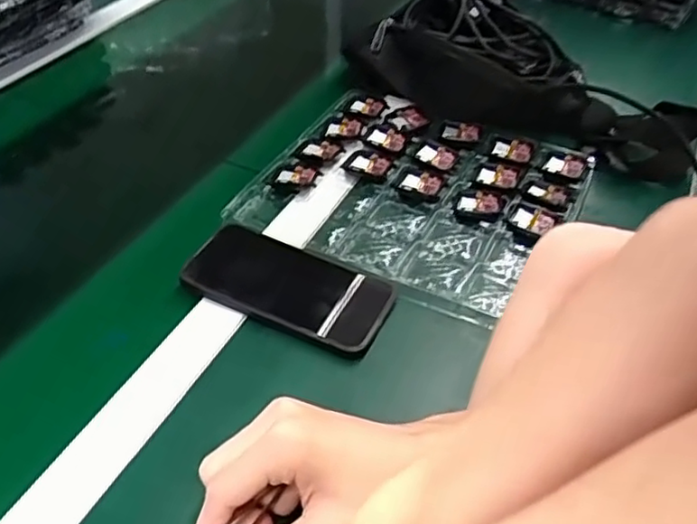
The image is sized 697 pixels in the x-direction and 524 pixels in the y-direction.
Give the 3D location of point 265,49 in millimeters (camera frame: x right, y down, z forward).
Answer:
(-151, -387, 1220)

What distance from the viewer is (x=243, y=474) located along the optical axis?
13.89 inches

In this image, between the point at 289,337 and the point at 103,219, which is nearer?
the point at 289,337

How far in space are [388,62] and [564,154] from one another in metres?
0.21

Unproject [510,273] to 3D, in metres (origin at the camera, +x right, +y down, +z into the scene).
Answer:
(0.136, 0.010, 0.564)

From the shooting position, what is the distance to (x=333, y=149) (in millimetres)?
670

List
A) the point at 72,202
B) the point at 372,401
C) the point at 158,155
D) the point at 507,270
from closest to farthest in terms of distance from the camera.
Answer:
1. the point at 372,401
2. the point at 507,270
3. the point at 72,202
4. the point at 158,155

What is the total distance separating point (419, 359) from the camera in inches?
19.50

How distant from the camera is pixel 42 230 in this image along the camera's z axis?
0.94 metres

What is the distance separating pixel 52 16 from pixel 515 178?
2.033ft

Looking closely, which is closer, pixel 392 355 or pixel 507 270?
pixel 392 355

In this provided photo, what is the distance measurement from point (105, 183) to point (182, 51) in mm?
234

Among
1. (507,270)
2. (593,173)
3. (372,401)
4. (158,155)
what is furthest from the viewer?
(158,155)

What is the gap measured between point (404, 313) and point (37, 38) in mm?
630

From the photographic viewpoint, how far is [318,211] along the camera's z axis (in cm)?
64.3

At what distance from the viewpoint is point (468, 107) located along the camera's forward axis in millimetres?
717

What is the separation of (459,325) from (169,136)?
71.3cm

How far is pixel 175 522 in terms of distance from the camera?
1.336ft

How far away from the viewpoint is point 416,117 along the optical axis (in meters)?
0.71

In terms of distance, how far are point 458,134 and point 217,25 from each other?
59.4 centimetres

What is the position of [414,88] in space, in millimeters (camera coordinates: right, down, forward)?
(71, -187, 719)

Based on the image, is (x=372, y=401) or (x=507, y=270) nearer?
(x=372, y=401)

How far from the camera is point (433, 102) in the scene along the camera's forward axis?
718 mm
